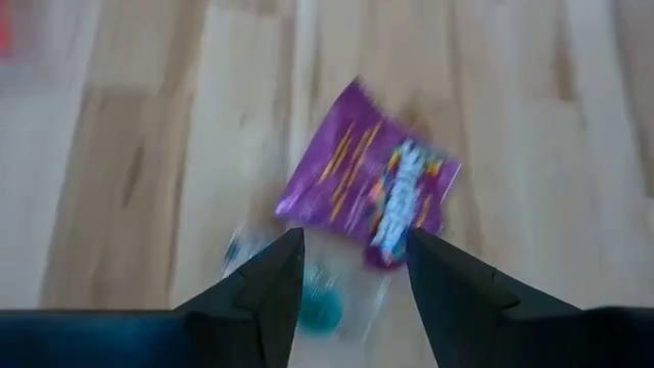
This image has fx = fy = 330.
Q1. Distance from the end of the fingers to the purple packet near column 368, row 189, please.
A1. Roughly 50 millimetres

